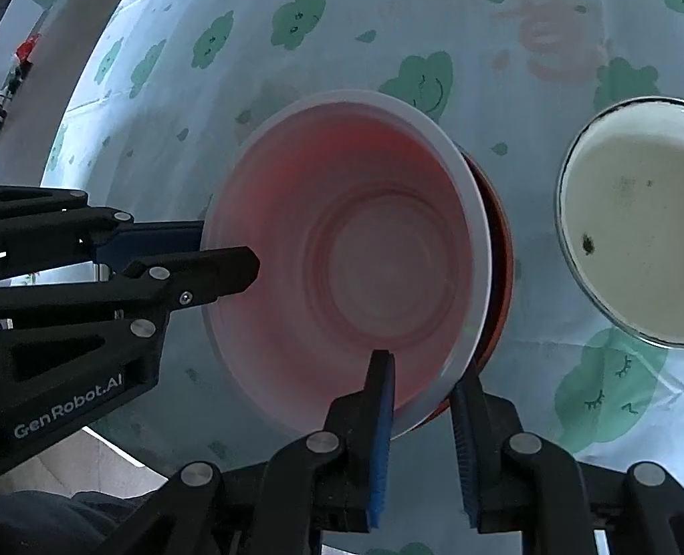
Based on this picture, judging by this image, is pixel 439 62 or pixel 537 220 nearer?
pixel 537 220

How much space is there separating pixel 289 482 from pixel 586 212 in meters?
0.175

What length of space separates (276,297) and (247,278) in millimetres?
22

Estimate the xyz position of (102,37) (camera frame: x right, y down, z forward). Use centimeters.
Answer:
(-36.3, -32.8, 44.2)

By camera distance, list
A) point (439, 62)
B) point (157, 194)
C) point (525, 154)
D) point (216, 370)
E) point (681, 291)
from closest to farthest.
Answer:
point (681, 291) → point (525, 154) → point (439, 62) → point (216, 370) → point (157, 194)

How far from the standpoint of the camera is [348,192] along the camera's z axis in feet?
0.564

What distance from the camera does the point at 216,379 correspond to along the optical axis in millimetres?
239

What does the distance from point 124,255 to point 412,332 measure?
11.7cm

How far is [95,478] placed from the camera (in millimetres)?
1375

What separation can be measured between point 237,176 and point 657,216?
192 millimetres

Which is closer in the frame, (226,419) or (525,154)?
(525,154)

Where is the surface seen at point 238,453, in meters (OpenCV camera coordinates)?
(-0.065, 0.104, 0.225)

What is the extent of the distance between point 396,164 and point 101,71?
467mm

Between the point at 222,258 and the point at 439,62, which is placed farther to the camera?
the point at 439,62

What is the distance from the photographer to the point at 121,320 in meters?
0.097

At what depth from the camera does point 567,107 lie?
0.180 m

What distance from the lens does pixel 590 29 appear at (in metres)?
0.179

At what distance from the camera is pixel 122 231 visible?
0.446 feet

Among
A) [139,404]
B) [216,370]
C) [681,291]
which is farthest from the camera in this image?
[139,404]

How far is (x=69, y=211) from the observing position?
0.131 m

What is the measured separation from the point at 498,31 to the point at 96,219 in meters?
0.235

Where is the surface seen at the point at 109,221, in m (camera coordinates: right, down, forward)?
(-0.091, -0.020, 0.140)

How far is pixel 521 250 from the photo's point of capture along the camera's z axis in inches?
7.11
